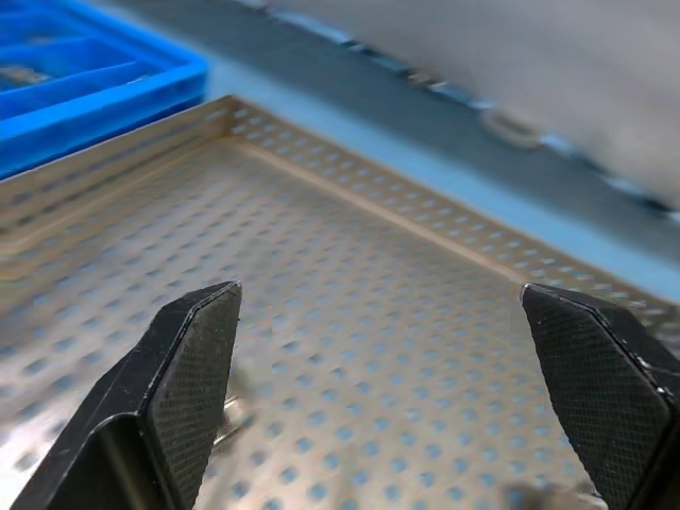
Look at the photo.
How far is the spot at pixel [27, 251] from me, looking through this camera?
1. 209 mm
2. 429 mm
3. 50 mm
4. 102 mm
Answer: 1
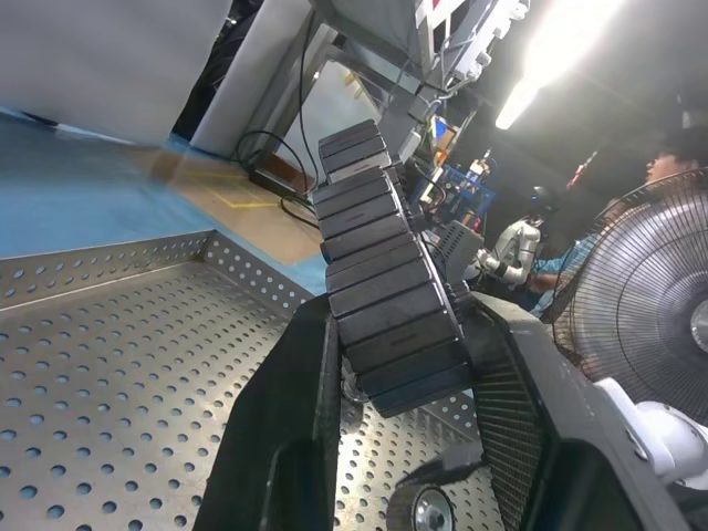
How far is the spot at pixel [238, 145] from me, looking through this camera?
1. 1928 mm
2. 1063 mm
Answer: 2
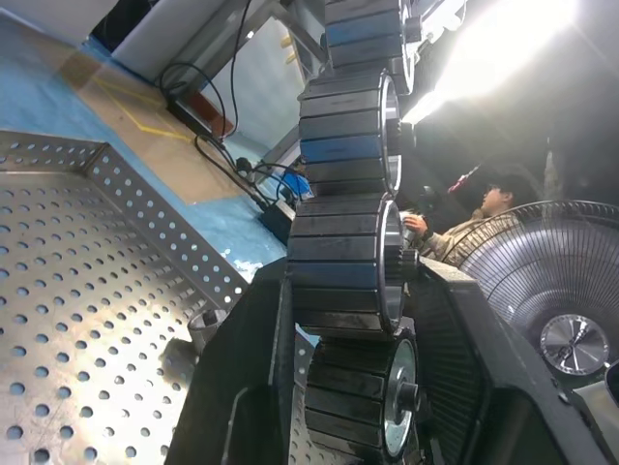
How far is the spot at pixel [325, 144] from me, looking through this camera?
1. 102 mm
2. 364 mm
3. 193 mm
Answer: 1
